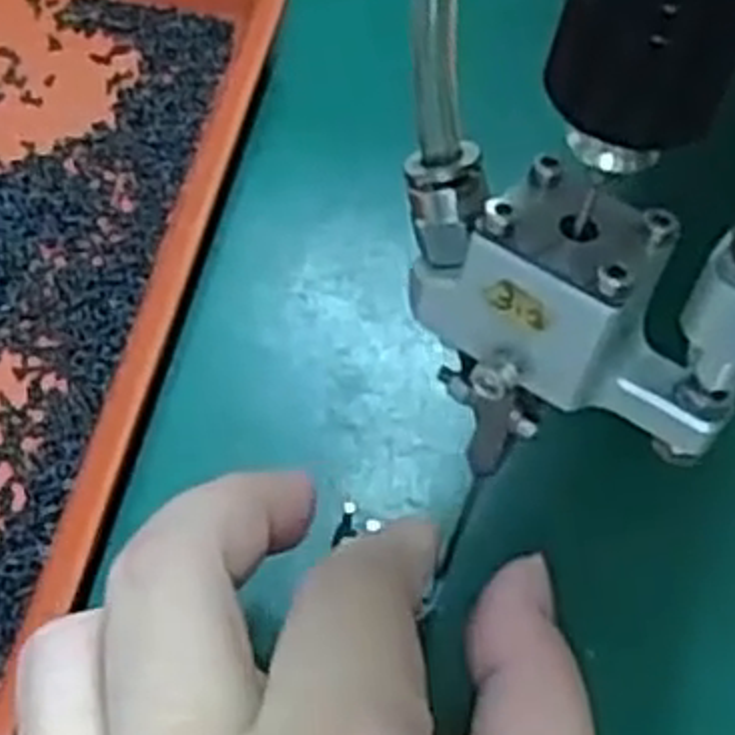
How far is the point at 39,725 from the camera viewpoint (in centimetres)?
21.0

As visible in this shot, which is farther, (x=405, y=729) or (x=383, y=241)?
(x=383, y=241)

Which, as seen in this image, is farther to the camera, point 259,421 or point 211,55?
point 211,55

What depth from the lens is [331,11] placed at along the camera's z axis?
360 mm

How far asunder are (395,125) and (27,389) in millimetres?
123

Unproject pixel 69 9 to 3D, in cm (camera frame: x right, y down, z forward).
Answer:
(-8.4, -10.1, 36.7)

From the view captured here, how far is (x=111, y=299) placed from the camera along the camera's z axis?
1.025 ft

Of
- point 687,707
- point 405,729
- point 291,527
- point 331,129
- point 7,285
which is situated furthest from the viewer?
point 331,129

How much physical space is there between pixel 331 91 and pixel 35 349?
108mm

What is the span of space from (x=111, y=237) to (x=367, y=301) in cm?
6.6

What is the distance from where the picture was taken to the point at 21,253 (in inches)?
12.52

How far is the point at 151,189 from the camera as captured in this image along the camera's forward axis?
1.100 feet

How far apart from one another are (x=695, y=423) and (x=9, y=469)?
15.9 centimetres

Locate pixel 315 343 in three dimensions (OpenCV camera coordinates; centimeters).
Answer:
(-1.3, -0.6, 31.7)

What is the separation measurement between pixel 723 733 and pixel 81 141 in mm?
212

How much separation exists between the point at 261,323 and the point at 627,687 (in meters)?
0.118

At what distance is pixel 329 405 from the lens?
1.013 feet

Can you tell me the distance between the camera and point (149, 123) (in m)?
0.349

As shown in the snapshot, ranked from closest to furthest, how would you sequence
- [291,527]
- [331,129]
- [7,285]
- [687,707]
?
[291,527], [687,707], [7,285], [331,129]

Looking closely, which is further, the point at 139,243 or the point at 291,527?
the point at 139,243

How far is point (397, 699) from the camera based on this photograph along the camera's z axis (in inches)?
7.60

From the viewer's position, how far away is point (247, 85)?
341 mm

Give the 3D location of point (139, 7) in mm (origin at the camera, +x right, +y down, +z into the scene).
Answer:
(-65, -102, 370)
